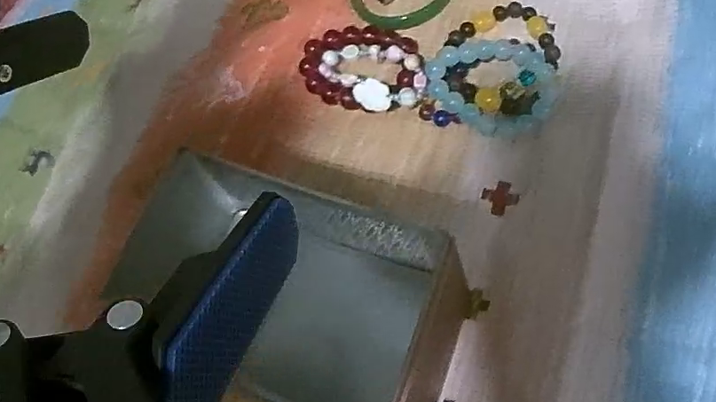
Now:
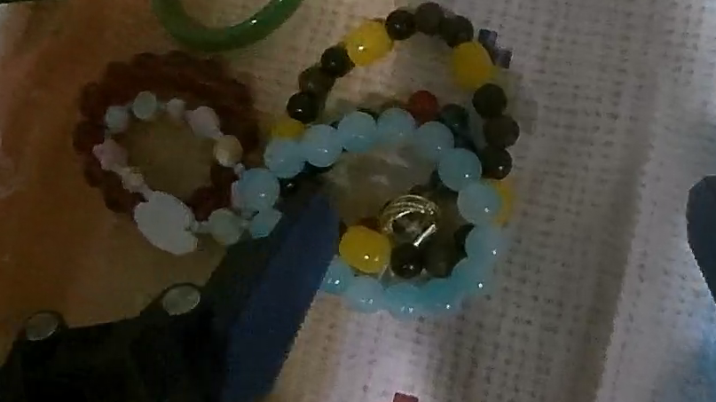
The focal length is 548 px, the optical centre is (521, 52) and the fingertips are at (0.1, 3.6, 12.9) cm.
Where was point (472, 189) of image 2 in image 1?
[542, 73]
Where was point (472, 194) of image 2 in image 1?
[542, 75]
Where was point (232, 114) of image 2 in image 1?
[408, 51]
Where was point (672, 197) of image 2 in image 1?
[639, 80]
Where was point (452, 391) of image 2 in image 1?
[530, 179]
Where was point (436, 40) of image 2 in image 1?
[517, 19]
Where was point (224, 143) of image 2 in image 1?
[409, 58]
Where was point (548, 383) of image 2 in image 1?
[581, 170]
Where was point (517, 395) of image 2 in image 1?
[565, 178]
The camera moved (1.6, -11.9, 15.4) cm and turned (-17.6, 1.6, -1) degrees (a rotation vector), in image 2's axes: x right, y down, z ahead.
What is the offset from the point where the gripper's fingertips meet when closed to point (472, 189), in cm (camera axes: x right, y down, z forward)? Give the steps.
Match in image 1: (542, 73)
Lens distortion: small
With the camera's turn undone = (542, 73) rotated by (17.6, -1.6, 1) degrees = (528, -99)
Parallax in y = -99 - 189 = -288 px
Pixels from centre = -99 - 52 = -151 px
Depth = (focal length * move down - pixels from centre * move ahead) / parallax = (548 * (-11.9) - (-151) * 15.4) / (-288) = (-6521.2 - (-2325.4)) / (-288) = -4195.8 / (-288) = 14.6 cm
Right of the camera = (x - centre x) * depth / focal length = (472 - 521) * 14.6 / 548 = -1.3 cm
Down from the camera = (y - centre y) * depth / focal length = (189 - 52) * 14.6 / 548 = 3.6 cm
From the fingertips = (right, down, depth) - fingertips = (-1.3, 3.6, 14.6) - (0.1, 3.6, 12.9) = (-1.4, 0.0, 1.7) cm
Is that point where the fingertips would close? no
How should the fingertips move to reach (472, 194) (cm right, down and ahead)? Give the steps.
Match in image 1: (542, 75)
Lens distortion: small
With the camera's turn undone = (542, 75) rotated by (17.6, -1.6, 1) degrees = (528, -97)
Parallax in y = -97 - 194 = -291 px
Pixels from centre = -97 - 52 = -149 px
Depth = (focal length * move down - pixels from centre * move ahead) / parallax = (548 * (-11.9) - (-149) * 15.4) / (-291) = (-6521.2 - (-2294.6)) / (-291) = -4226.6 / (-291) = 14.5 cm
Right of the camera = (x - centre x) * depth / focal length = (472 - 521) * 14.5 / 548 = -1.3 cm
Down from the camera = (y - centre y) * depth / focal length = (194 - 52) * 14.5 / 548 = 3.8 cm
From the fingertips = (right, down, depth) - fingertips = (-1.3, 3.8, 14.5) - (0.1, 3.6, 12.9) = (-1.4, 0.2, 1.6) cm
Is that point where the fingertips would close? maybe
